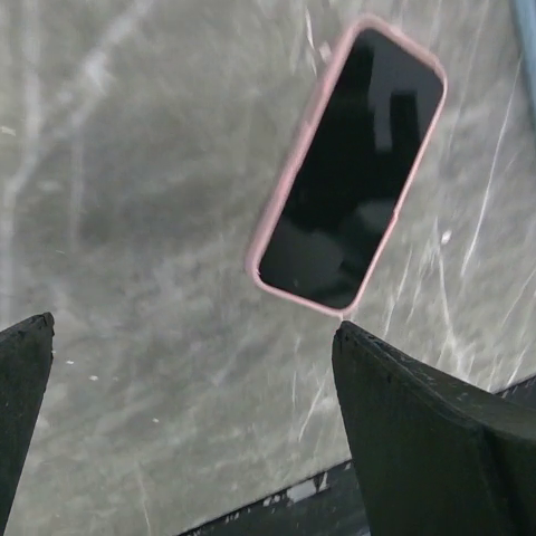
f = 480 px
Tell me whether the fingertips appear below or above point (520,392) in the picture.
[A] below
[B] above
B
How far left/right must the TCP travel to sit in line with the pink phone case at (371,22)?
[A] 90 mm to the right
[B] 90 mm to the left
A
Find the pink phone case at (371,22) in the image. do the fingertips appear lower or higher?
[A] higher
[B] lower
B
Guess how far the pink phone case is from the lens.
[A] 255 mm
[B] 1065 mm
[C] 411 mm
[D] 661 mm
A
